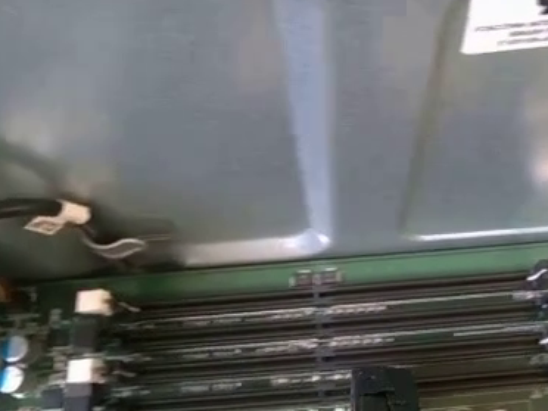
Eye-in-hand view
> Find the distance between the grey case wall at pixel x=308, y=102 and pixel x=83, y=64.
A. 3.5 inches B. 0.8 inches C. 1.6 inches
C
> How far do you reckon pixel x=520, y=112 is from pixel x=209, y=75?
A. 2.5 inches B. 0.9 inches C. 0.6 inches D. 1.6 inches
A
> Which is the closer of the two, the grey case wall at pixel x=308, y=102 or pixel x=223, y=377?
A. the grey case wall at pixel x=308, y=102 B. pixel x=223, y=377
A
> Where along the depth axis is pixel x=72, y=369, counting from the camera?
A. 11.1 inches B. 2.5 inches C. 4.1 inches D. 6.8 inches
D
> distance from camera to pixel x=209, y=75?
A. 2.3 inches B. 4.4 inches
B
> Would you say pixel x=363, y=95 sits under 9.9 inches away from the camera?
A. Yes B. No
A
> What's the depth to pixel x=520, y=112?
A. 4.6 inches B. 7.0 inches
A
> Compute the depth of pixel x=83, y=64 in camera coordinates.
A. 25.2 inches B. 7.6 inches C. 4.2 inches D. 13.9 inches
C
